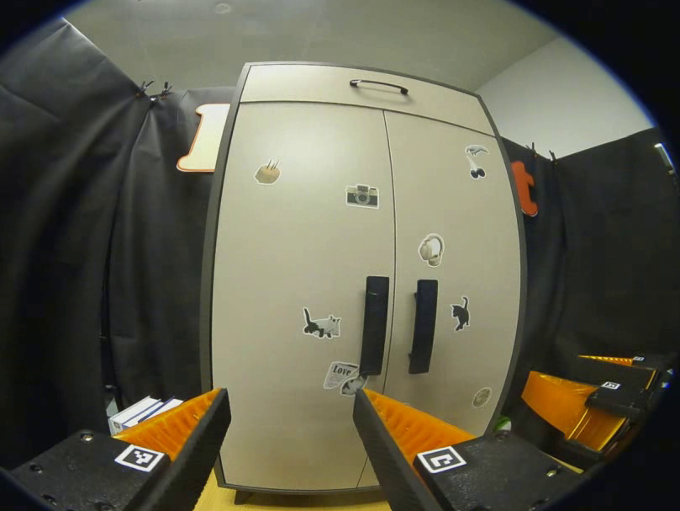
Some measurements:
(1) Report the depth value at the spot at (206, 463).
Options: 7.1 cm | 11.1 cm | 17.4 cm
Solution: 7.1 cm
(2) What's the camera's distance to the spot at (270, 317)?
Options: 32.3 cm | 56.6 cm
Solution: 32.3 cm
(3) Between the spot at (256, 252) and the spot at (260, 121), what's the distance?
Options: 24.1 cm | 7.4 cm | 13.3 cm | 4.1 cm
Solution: 24.1 cm
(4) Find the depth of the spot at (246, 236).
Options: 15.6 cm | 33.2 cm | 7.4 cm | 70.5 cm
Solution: 33.2 cm
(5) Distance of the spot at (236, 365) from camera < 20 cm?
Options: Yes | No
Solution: No
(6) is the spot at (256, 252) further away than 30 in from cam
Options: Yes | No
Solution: No
